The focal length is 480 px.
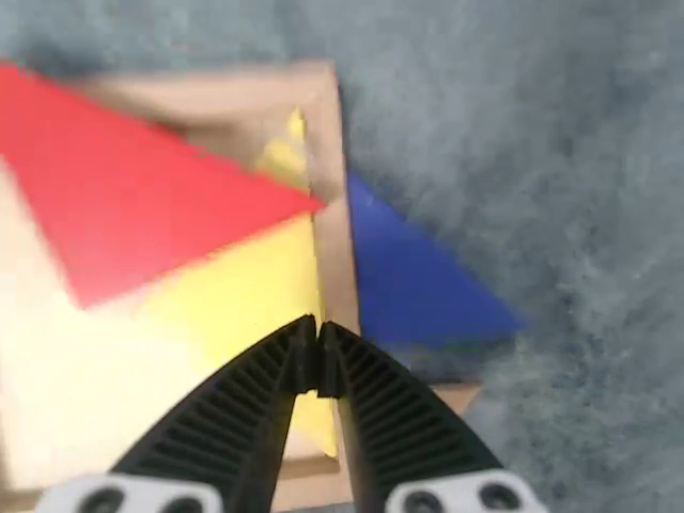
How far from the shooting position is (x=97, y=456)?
0.144 m

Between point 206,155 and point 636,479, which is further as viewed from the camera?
point 636,479

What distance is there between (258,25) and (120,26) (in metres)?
0.036

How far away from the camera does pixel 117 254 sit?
121 mm

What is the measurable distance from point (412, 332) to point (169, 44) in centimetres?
10.3

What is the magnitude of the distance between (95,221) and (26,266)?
33 mm

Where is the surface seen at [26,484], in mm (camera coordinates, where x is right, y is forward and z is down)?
(-96, 140, 67)

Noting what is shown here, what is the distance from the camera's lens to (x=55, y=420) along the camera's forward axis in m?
0.141

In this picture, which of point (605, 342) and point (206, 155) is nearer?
point (206, 155)

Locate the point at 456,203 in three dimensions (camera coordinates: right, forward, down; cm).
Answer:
(3.1, 14.1, -1.6)

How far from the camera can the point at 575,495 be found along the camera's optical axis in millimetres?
156

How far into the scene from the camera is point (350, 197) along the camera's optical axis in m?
0.133

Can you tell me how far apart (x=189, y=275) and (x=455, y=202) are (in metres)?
0.078

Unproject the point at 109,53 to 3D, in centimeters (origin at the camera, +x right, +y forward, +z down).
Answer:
(-6.5, 12.9, -5.4)

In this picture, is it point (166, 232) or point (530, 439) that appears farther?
point (530, 439)

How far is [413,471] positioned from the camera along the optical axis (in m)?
0.081

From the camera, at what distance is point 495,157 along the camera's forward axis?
14.0 cm

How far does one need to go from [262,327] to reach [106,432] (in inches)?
2.25

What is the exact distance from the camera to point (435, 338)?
140 mm

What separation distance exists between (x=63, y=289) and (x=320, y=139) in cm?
8.3

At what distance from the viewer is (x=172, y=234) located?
121 mm
